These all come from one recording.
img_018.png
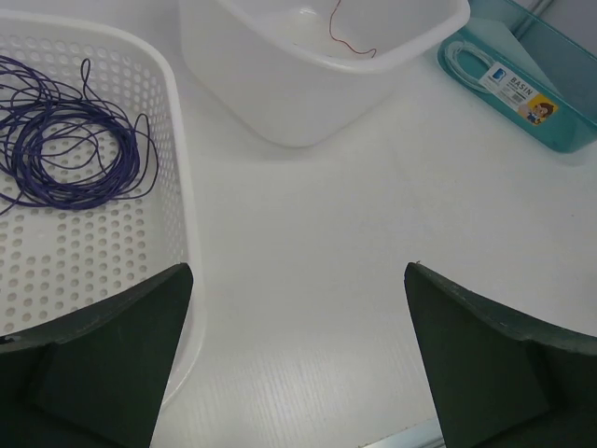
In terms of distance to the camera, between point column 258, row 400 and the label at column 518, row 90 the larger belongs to the label at column 518, row 90.
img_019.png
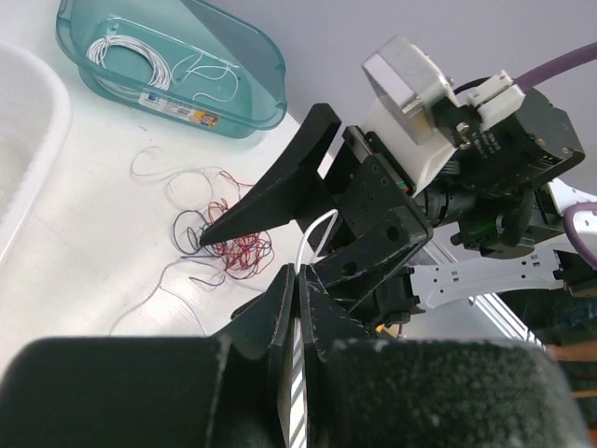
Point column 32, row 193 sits 35 cm from the camera.
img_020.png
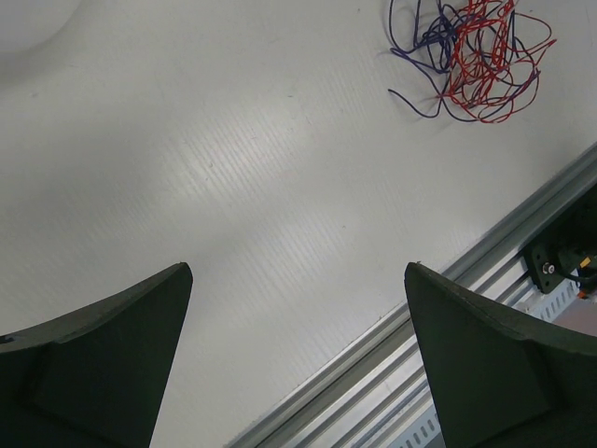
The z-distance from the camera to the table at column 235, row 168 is 29 cm.
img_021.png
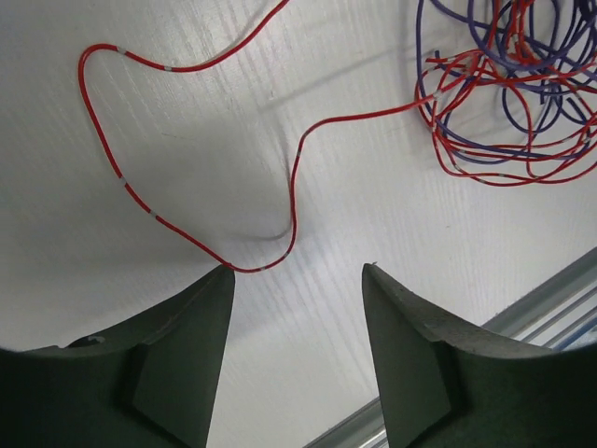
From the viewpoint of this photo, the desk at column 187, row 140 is 13 cm away.
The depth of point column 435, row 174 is 18 cm.
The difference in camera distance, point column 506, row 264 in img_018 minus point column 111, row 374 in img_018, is 38 cm.
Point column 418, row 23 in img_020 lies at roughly 33 cm from the camera.
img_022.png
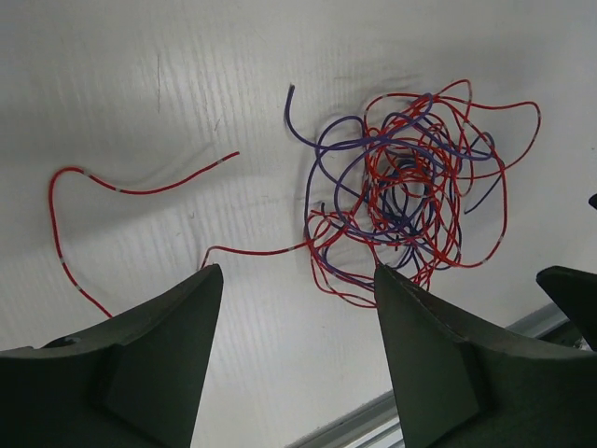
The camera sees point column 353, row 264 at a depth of 25 cm.
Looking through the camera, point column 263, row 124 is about 19 cm away.
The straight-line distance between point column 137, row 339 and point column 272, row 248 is 14 cm.
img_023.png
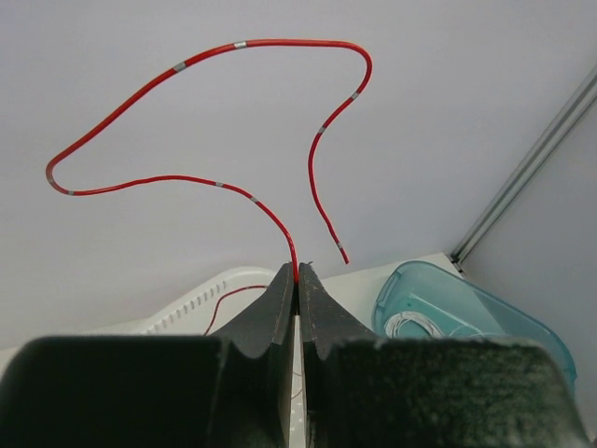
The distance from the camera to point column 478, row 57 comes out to 49 cm.
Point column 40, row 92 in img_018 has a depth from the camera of 36 cm.
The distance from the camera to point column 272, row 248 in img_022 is 22 cm.
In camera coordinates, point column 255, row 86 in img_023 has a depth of 40 cm.
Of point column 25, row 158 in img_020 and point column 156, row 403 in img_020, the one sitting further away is point column 25, row 158 in img_020.
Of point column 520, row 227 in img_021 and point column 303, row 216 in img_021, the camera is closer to point column 303, row 216 in img_021.
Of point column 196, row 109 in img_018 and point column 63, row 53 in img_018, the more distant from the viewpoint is point column 196, row 109 in img_018.
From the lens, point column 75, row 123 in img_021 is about 11 cm away.
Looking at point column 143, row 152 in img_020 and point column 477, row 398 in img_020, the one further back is point column 143, row 152 in img_020.
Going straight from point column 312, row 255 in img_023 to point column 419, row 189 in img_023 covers 23 cm.
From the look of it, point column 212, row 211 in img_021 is 14 cm from the camera.
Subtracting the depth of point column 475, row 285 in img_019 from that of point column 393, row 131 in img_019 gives -32 cm.
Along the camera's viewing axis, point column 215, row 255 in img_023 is 59 cm out.
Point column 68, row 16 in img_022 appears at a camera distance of 14 cm.
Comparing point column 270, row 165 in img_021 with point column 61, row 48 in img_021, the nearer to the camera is point column 61, row 48 in img_021.
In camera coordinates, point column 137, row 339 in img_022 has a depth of 7 cm.
